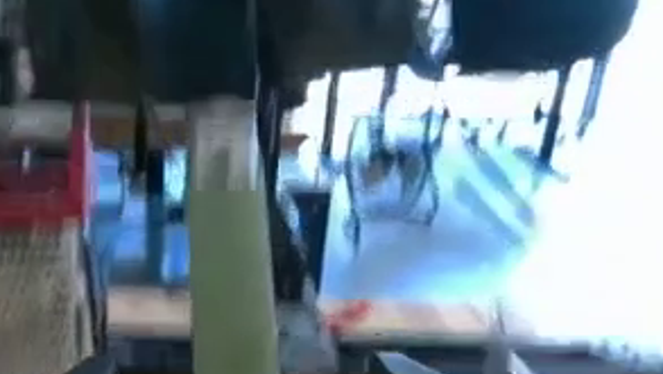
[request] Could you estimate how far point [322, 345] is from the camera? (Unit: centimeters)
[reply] approximately 66.7 centimeters
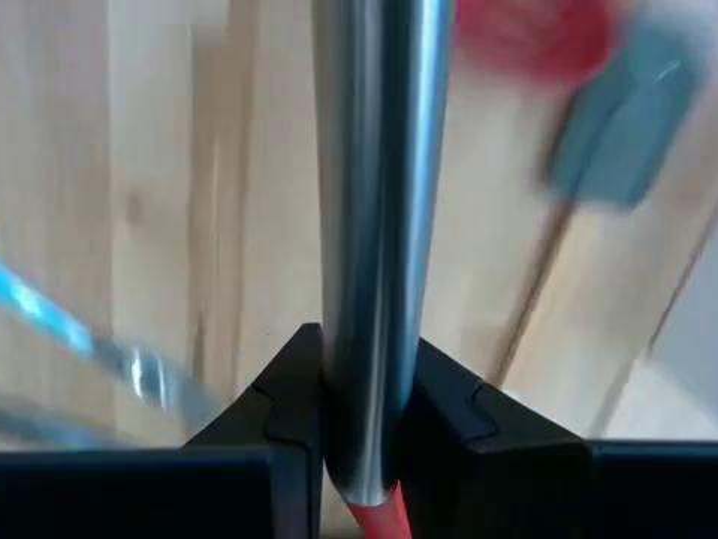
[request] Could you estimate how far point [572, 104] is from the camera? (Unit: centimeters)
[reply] approximately 23.6 centimeters
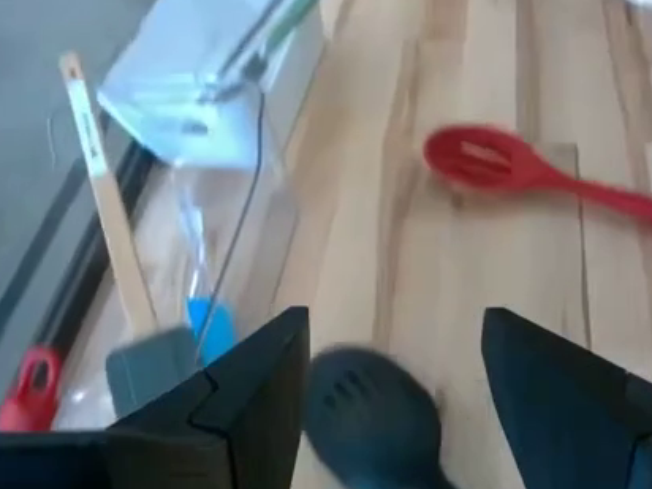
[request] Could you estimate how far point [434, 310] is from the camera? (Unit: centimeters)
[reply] approximately 32.8 centimeters
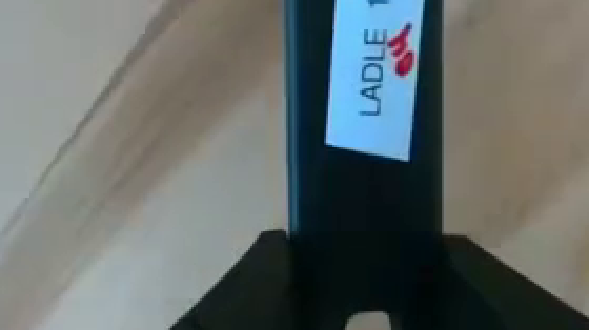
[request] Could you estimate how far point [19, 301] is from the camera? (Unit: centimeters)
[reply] approximately 13.9 centimeters
